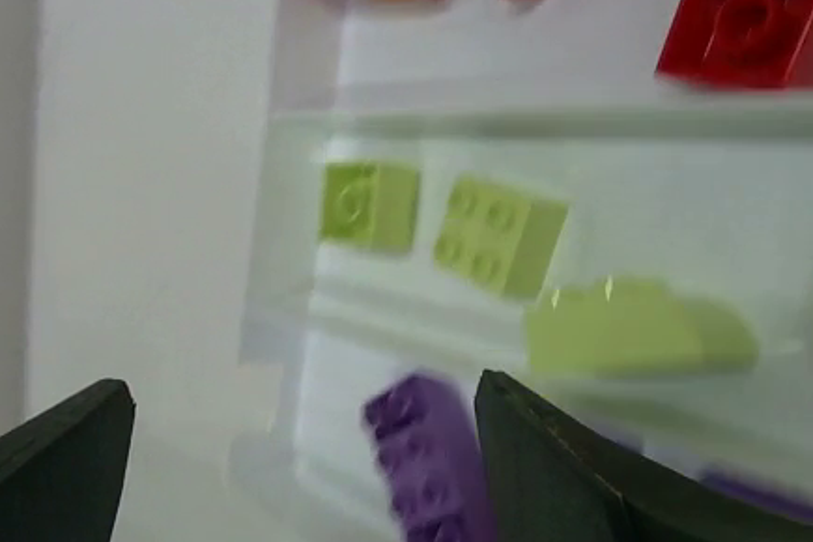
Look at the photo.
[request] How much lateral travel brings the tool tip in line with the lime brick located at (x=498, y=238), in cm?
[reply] 5.9 cm to the right
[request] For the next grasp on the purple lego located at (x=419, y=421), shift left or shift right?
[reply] Right
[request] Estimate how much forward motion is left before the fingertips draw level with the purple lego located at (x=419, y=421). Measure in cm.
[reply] 4.9 cm
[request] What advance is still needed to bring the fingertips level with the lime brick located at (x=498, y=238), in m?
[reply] 0.082 m
